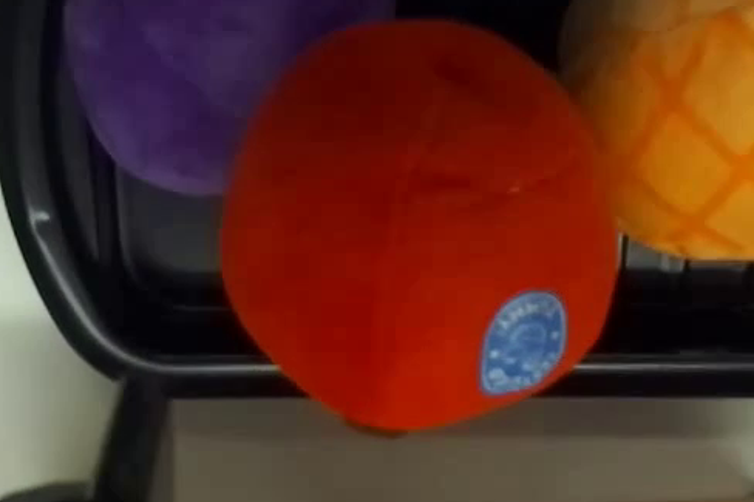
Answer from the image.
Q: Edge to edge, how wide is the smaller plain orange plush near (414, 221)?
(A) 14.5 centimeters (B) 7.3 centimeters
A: (B) 7.3 centimeters
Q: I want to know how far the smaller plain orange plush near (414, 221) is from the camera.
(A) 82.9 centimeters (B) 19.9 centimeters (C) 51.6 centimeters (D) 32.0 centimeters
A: (B) 19.9 centimeters
